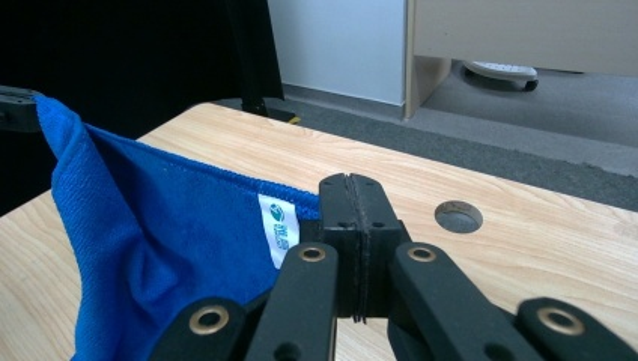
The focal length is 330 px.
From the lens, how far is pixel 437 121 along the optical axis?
1.57 meters

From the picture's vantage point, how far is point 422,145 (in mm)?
1433

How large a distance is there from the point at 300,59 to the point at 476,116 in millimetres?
967

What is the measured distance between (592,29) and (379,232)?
55.03 inches

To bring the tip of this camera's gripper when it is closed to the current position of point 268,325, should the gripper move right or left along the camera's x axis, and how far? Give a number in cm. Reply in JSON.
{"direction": "left", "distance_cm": 1.7}

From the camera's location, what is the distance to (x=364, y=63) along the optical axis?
158.2 centimetres

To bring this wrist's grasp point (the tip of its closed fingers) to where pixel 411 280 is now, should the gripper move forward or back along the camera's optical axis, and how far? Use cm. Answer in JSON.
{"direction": "back", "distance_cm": 5.0}

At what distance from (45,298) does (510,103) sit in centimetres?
182.0

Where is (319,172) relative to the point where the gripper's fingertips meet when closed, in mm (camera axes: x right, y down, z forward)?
(-7, -17, 339)

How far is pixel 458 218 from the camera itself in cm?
36.0

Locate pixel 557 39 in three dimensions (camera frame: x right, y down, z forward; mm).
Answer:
(825, -484, 1119)

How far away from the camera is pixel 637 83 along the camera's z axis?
5.120 feet

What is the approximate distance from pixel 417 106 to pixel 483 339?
5.647 ft

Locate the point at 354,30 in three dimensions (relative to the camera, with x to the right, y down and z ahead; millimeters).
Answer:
(167, -694, 1514)

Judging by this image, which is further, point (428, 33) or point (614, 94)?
point (614, 94)

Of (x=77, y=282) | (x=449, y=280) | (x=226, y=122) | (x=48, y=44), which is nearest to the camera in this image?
(x=449, y=280)

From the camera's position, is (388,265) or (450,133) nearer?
(388,265)

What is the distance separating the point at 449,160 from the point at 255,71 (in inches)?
40.71

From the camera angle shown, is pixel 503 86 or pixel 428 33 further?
pixel 503 86

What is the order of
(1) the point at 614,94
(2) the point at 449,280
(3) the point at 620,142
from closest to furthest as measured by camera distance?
(2) the point at 449,280 → (3) the point at 620,142 → (1) the point at 614,94

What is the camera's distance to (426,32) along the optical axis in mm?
1357

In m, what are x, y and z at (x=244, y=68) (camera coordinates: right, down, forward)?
(-0.365, -0.554, 1.617)

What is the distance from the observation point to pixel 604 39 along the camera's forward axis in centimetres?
104.8

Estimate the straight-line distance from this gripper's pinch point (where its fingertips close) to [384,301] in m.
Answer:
0.04

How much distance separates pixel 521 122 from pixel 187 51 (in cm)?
159.3

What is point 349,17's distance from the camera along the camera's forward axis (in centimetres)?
148.9

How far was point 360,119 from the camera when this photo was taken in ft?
5.50
